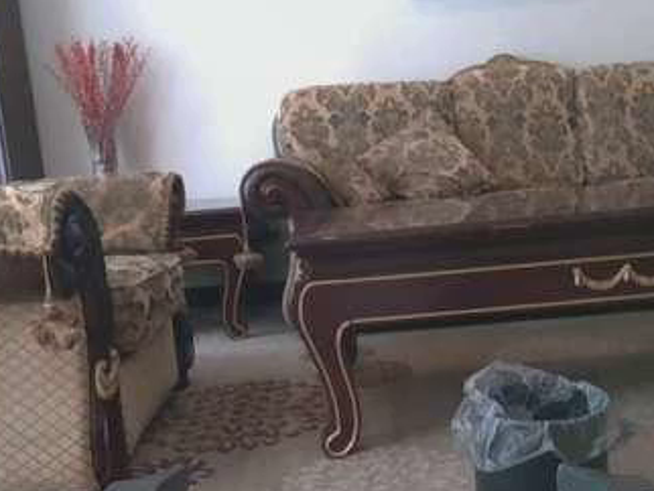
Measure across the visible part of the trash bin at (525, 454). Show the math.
Real span ≈ 20.7 cm
Edges: (468, 454), (606, 454)
Span in the image = 606 - 468 = 138 px
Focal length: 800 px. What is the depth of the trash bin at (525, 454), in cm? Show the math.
Depth = focal length * real span / span in the image = 800 * 20.7 / 138 = 120.0 cm
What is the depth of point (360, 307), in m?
1.78
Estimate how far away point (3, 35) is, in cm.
343.7
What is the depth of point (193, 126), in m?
3.77
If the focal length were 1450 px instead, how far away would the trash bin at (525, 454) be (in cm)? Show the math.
Depth = focal length * real span / span in the image = 1450 * 20.7 / 138 = 217.5 cm
